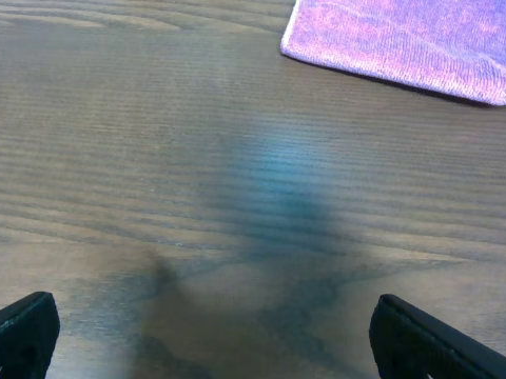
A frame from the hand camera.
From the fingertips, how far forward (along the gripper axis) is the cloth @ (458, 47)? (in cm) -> Around 20.3 cm to go.
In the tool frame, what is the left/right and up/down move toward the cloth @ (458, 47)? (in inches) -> To line the gripper up with the cloth @ (458, 47) in its own frame, it should move 7.2 in to the right and 2.2 in up.
